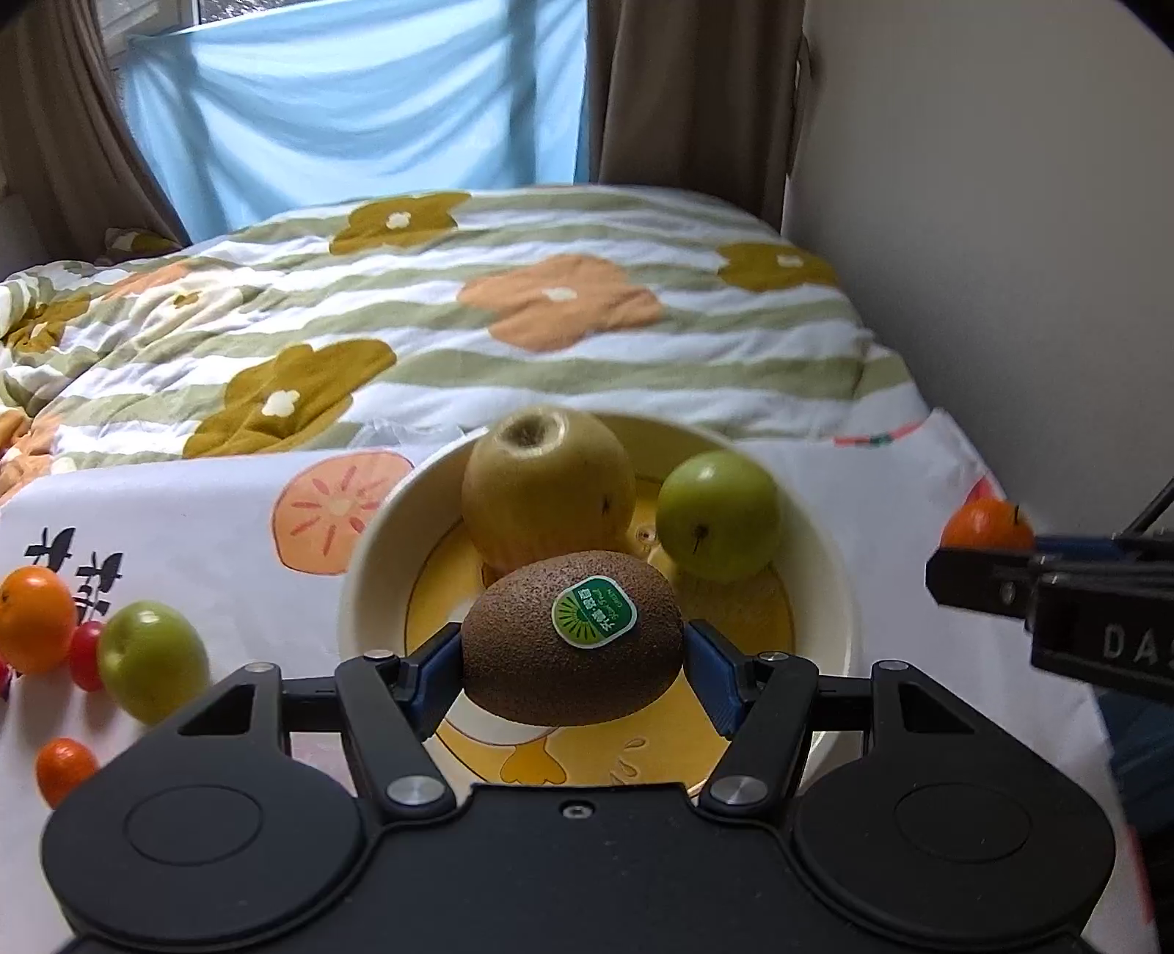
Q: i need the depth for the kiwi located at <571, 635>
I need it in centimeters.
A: 12.7 cm
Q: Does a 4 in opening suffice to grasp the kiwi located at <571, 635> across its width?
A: yes
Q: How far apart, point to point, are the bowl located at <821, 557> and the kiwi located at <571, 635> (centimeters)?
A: 13.6 cm
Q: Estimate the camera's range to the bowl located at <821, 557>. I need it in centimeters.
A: 21.4 cm
